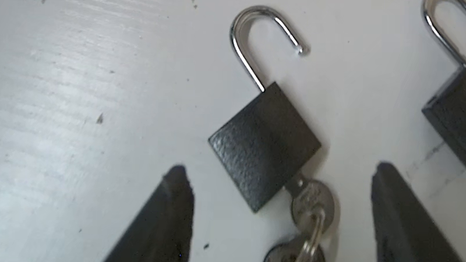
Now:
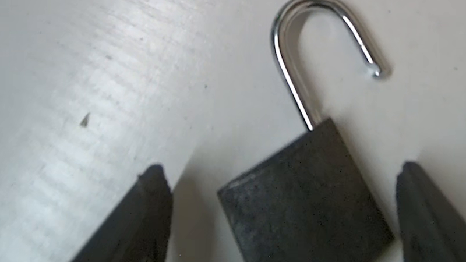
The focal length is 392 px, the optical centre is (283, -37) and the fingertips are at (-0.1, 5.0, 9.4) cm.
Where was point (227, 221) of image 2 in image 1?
[216, 156]
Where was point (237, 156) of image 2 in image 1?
[216, 118]
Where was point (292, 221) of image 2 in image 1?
[259, 145]
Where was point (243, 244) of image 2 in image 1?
[228, 166]
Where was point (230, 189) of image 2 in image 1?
[216, 135]
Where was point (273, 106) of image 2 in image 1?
[236, 82]
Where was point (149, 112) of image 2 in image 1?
[148, 104]
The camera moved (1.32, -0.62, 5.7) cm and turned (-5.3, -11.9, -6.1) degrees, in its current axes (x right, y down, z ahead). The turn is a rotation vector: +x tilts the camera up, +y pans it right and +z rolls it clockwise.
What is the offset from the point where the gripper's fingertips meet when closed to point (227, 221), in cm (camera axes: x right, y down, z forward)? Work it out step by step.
Match in image 1: (216, 156)
Lens distortion: small
Corrected for the turn = (216, 156) rotated by (5.3, 11.9, 6.1) degrees = (282, 106)
Disparity in y = 106 - 221 = -115 px
Pixels from centre = 106 - (-37) = 143 px
Depth = (focal length * move down - pixels from centre * move ahead) / disparity = (392 * (-0.62) - 143 * 5.7) / (-115) = (-243.04 - 815.1) / (-115) = -1058.14 / (-115) = 9.2 cm
Right of the camera ≈ -1.3 cm
Down from the camera ≈ 5.7 cm
Offset = (right, down, depth) - fingertips = (-1.3, 5.7, 9.2) - (-0.1, 5.0, 9.4) = (-1.2, 0.7, -0.2) cm
Between the fingers? yes
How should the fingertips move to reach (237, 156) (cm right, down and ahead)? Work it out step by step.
Match in image 1: (216, 118)
Lens distortion: small
Corrected for the turn = (216, 118) rotated by (5.3, 11.9, 6.1) degrees = (285, 72)
Disparity in y = 72 - 156 = -84 px
Pixels from centre = 72 - (-37) = 109 px
Depth = (focal length * move down - pixels from centre * move ahead) / disparity = (392 * (-0.62) - 109 * 5.7) / (-84) = (-243.04 - 621.3) / (-84) = -864.34 / (-84) = 10.3 cm
Right of the camera ≈ -1.2 cm
Down from the camera ≈ 4.8 cm
Offset = (right, down, depth) - fingertips = (-1.2, 4.8, 10.3) - (-0.1, 5.0, 9.4) = (-1.1, -0.2, 0.9) cm
Between the fingers? maybe
